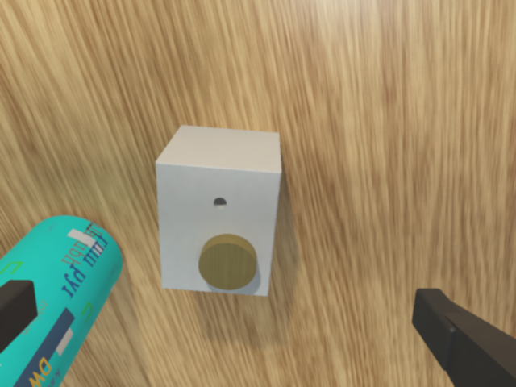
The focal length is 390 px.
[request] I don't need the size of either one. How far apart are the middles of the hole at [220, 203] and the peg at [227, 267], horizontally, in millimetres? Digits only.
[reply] 26
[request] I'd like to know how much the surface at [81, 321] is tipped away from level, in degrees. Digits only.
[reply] 90
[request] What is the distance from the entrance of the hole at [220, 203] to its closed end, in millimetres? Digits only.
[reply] 5
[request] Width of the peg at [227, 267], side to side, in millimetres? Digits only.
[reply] 24
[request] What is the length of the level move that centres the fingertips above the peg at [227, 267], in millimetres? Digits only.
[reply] 30
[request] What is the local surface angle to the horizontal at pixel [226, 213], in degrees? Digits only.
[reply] 1
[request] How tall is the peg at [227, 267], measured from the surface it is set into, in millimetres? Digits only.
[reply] 7
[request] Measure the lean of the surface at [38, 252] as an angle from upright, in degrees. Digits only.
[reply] 0
